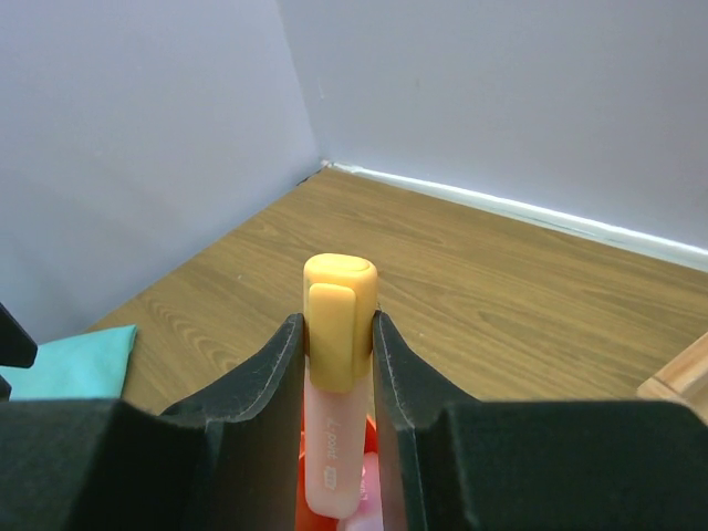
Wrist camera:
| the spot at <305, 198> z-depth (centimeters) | 61.0 |
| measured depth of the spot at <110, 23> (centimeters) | 45.4 |
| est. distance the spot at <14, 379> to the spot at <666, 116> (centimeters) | 63.4 |
